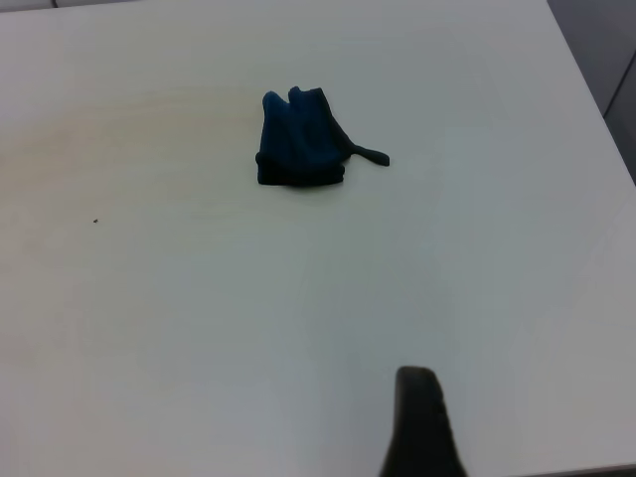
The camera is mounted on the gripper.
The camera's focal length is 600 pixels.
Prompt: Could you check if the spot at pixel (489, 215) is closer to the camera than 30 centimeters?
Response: No.

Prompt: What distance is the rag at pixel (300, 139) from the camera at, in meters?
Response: Roughly 0.607 meters.

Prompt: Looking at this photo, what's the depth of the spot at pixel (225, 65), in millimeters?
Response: Roughly 697 millimeters.

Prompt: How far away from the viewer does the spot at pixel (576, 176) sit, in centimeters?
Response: Roughly 58.6 centimeters.

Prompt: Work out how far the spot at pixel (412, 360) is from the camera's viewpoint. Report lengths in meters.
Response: Roughly 0.488 meters.

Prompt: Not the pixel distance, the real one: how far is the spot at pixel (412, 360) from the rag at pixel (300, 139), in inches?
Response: Roughly 9.8 inches.

